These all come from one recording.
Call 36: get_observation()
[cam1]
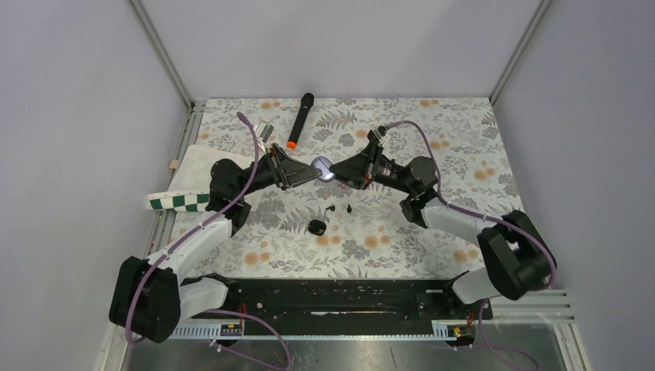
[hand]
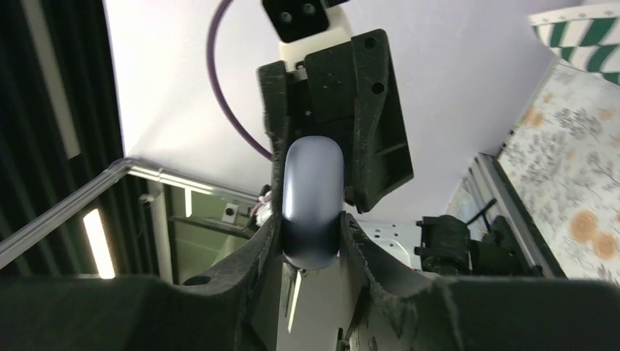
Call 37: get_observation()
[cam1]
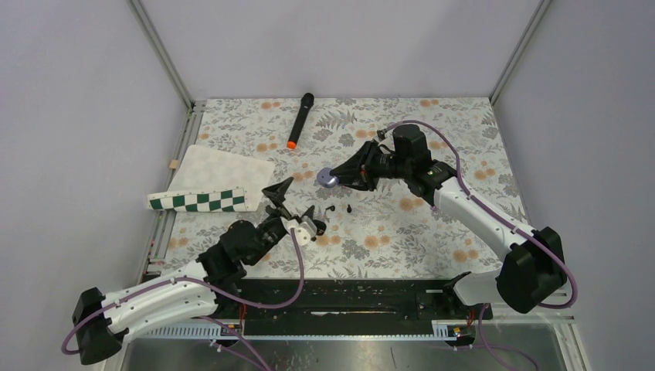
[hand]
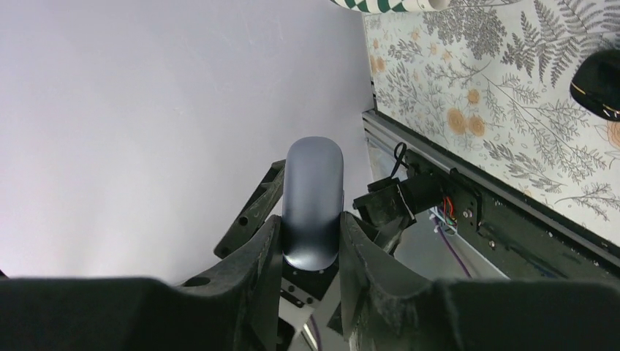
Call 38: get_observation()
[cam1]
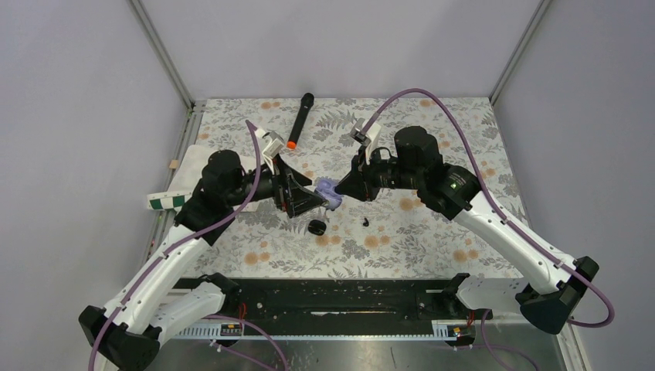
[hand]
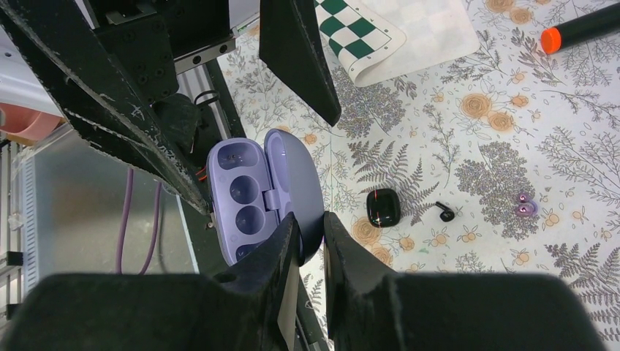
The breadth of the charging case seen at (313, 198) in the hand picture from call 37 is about 2.6 centimeters.
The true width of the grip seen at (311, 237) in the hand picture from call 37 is 2.7 centimeters.
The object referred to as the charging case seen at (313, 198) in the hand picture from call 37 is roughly 6.0 centimeters long.
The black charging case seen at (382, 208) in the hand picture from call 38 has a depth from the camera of 42.6 centimeters.
